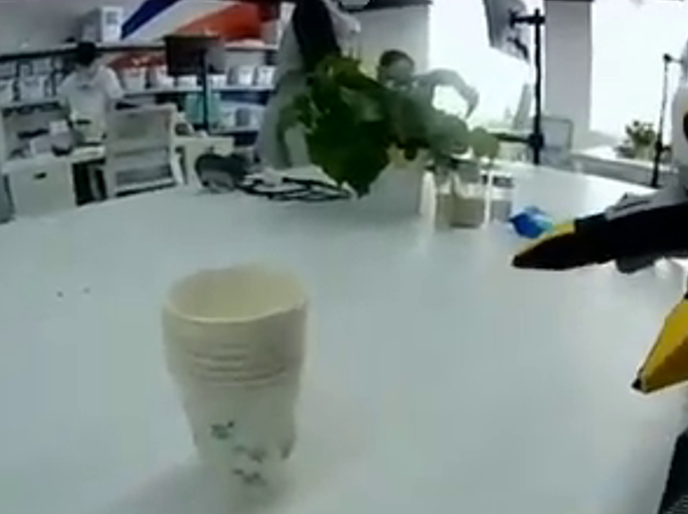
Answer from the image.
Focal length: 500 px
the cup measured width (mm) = 62
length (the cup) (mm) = 116
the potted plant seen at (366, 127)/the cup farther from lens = potted plant
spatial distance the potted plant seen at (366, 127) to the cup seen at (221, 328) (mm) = 678
